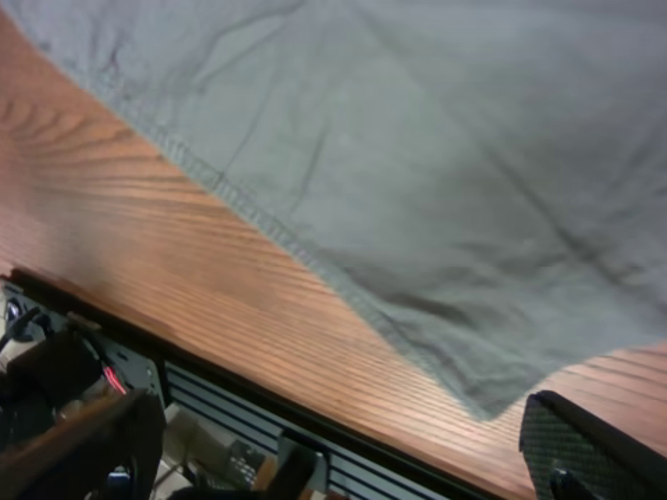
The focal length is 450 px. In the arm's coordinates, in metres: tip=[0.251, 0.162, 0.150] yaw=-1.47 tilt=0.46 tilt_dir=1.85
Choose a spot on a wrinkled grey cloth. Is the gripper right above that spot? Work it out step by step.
Wrinkled grey cloth: pixel (507, 159)
Spot straight below the gripper: (486, 176)
Gap right in the image ~ 0.008 m
Gap up in the image ~ 0.010 m
Image right, in the arm's axes = (cos(yaw), sin(yaw)) = (cos(-1.47), sin(-1.47)) = (0.101, -0.995)
Image up, in the arm's axes = (-sin(yaw), cos(yaw)) = (0.995, 0.101)
Move = gap right * image right + gap up * image up = 0.008 * (0.101, -0.995) + 0.010 * (0.995, 0.101) = (0.011, -0.007) m
New position = tip + move = (0.251, 0.162) + (0.011, -0.007) = (0.262, 0.155) m
Length of the move = sqrt(0.011**2 + (-0.007)**2) = 0.013 m
Lined up (within 0.02 m)? 0.013 < 0.02, so yes
